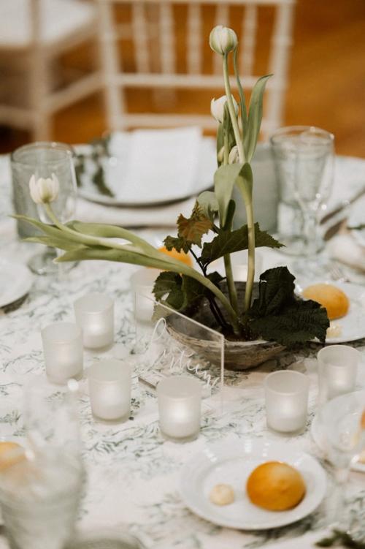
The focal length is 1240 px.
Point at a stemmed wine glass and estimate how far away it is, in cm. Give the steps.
Location: (306, 175)
Edges: (300, 126), (314, 253)
Span in pixels = √((314 - 300)² + (253 - 126)²) = 128 px
True span ≈ 17.1 cm
Distance from the camera = focal length · true span / span in pixels = 1240 · 17.1 / 128 = 165.7 cm
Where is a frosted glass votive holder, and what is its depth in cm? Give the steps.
Location: (179, 407)
Edges: (178, 376), (181, 441)
Span in pixels = √((181 - 178)² + (441 - 376)²) = 65 px
True span ≈ 6.8 cm
Distance from the camera = focal length · true span / span in pixels = 1240 · 6.8 / 65 = 129.7 cm
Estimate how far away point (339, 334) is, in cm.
145.2
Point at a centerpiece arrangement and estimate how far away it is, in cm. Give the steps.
Location: (207, 218)
Edges: (210, 34), (260, 362)
Span in pixels = √((260 - 210)² + (362 - 34)²) = 332 px
True span ≈ 35.8 cm
Distance from the camera = focal length · true span / span in pixels = 1240 · 35.8 / 332 = 133.7 cm
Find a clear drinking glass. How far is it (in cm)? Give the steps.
Location: (23, 202)
Edges: (41, 273), (44, 142)
Span in pixels = √((44 - 41)² + (273 - 142)²) = 131 px
True span ≈ 17.6 cm
Distance from the camera = focal length · true span / span in pixels = 1240 · 17.6 / 131 = 166.6 cm
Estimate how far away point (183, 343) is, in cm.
135.6
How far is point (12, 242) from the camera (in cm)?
174.3
